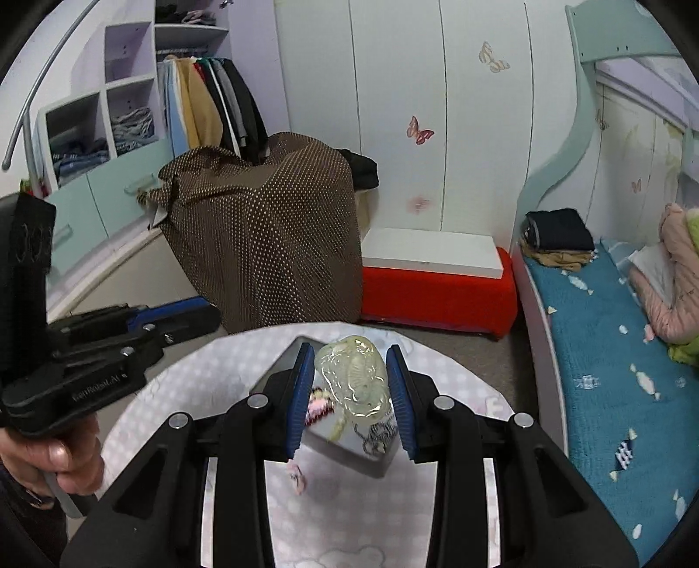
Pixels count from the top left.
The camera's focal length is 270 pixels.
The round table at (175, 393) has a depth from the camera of 12.1 inches.
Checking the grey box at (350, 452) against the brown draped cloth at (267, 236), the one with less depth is the grey box.
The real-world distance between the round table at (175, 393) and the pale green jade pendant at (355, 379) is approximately 13.3 inches.
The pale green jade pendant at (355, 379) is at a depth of 4.6 inches.
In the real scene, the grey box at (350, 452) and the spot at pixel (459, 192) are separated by 48.1 inches, point to point.
